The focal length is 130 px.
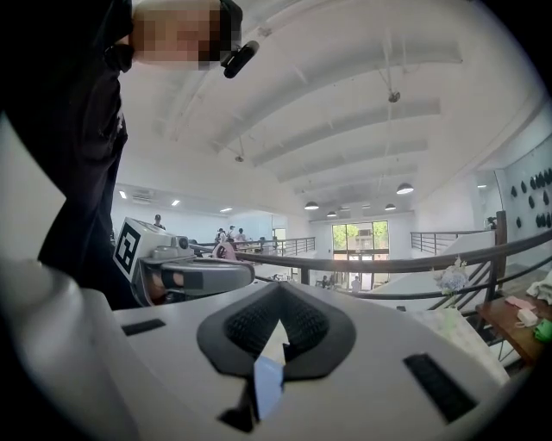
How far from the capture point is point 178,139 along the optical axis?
2321mm

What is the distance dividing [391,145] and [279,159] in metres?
3.61

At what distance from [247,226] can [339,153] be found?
503.7 cm

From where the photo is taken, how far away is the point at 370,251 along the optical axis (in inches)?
244.42

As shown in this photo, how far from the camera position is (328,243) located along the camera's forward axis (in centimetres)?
707.8

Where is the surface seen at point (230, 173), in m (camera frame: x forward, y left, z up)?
(3.669, 1.462, 1.356)

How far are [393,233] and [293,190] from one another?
5.79 metres

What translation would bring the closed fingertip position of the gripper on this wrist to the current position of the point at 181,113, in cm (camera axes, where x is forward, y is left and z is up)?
(152.6, 176.2, 196.3)

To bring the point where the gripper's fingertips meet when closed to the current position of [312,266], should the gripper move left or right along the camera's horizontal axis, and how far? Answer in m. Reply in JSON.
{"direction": "right", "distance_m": 0.251}

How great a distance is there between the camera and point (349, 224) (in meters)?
6.67

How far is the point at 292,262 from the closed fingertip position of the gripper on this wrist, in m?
0.95

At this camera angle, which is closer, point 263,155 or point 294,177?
point 263,155

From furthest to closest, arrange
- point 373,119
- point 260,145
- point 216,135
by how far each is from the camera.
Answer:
point 260,145, point 216,135, point 373,119

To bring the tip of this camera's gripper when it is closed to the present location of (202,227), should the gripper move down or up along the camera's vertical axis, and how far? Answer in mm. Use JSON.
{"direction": "down", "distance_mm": 427}

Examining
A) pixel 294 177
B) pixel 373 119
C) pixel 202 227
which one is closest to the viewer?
pixel 373 119

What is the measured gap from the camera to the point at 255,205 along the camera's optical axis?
14.521ft

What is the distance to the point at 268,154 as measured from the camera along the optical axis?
384.9 centimetres

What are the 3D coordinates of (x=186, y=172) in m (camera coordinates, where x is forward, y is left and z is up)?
(2.656, 2.227, 1.105)

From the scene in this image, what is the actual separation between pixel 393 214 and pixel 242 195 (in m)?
7.27

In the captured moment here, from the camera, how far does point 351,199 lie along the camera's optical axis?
21.232 feet

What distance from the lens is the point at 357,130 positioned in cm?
268.2

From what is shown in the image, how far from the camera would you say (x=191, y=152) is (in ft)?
8.95

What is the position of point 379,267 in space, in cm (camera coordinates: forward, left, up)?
(64.8, -60.9, -29.7)

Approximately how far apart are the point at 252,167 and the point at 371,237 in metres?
6.79

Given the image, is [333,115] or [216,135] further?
[216,135]

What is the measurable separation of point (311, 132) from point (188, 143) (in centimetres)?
318.2

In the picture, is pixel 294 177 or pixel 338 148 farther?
pixel 294 177
